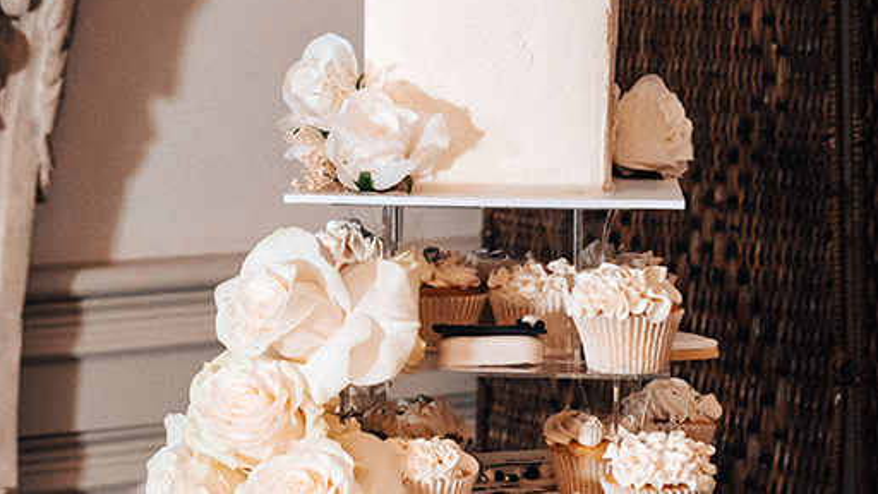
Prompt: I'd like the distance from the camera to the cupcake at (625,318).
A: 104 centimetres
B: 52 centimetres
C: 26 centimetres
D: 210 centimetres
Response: A

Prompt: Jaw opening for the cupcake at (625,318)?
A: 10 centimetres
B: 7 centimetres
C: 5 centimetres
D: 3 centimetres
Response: B

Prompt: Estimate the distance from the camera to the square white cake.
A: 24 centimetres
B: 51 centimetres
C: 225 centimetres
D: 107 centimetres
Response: D

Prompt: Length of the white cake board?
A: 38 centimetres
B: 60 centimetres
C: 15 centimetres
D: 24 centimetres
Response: D

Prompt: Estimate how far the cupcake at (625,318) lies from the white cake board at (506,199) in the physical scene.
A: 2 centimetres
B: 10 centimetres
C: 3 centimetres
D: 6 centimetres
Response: B

